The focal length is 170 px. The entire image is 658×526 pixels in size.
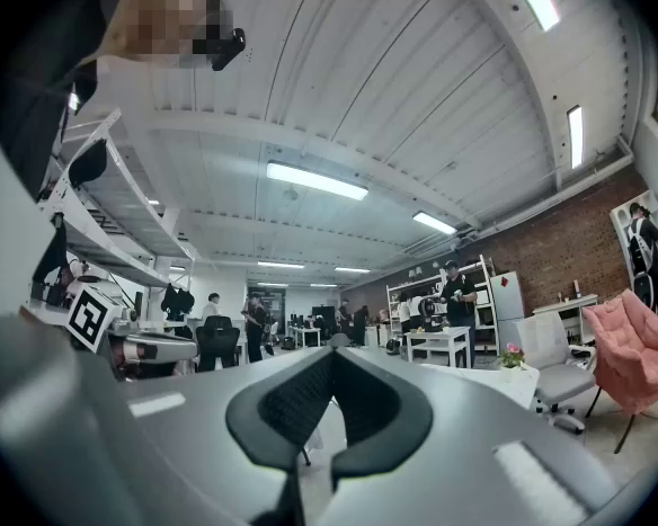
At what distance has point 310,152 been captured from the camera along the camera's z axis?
1580 mm

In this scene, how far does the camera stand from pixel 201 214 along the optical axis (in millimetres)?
2652

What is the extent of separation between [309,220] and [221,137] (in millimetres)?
1977

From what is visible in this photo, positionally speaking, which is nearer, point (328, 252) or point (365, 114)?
point (365, 114)

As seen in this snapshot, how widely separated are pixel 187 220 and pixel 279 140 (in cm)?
256.2

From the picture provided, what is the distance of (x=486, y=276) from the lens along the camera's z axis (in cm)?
253.8

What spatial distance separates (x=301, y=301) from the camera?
19.502 feet

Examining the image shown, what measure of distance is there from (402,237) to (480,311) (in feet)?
7.967

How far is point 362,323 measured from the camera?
5708mm

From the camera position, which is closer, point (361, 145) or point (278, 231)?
point (361, 145)

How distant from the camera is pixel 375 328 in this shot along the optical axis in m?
5.559

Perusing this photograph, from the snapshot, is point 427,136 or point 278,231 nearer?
point 427,136

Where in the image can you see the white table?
(486,377)

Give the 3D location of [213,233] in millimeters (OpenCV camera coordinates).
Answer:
(-2613, -659, 3431)

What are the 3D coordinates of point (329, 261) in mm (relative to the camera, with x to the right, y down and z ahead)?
(17, -36, 5267)

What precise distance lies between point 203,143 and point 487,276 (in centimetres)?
490.4

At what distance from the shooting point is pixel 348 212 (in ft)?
9.715

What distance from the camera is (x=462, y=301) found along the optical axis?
6.664ft
